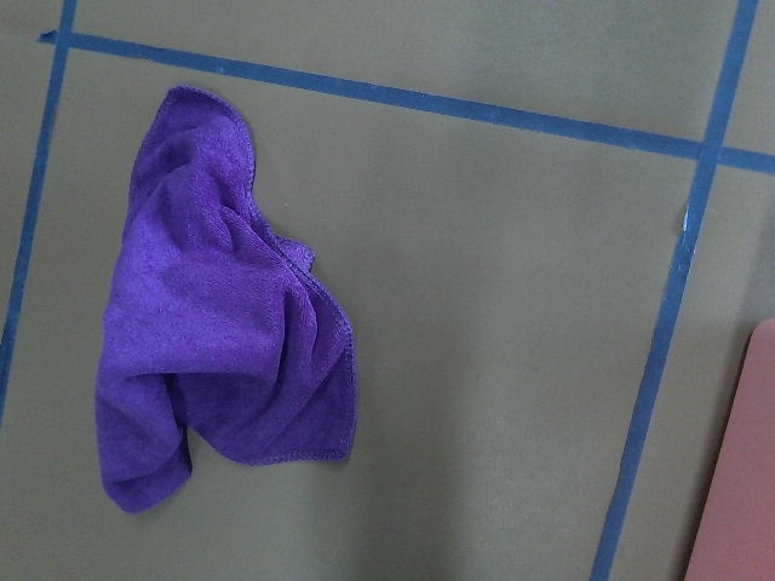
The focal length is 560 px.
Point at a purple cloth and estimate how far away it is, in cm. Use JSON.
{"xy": [227, 345], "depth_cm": 28.9}
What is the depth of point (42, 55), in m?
0.363
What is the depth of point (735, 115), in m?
0.299
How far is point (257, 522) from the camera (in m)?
0.353
